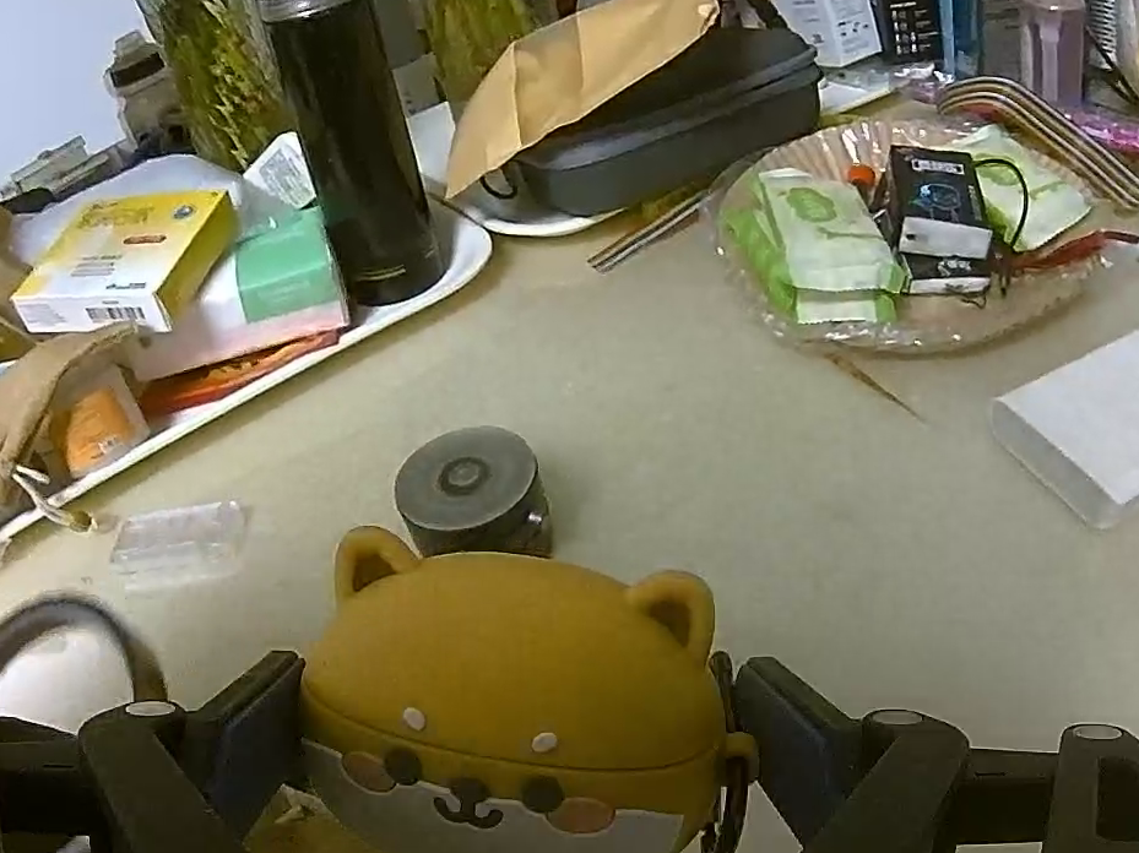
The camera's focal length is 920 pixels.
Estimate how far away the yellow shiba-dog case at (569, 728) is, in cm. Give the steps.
Actual span: about 5.9 cm
Endpoints: (300, 689), (757, 756)
Span in the image = sqrt((757 - 300)^2 + (756 - 689)^2) = 462 px
Depth = focal length * actual span / span in the image = 920 * 5.9 / 462 = 11.7 cm
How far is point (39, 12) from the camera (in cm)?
89.6
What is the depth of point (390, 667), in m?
0.111
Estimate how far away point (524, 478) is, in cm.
35.6
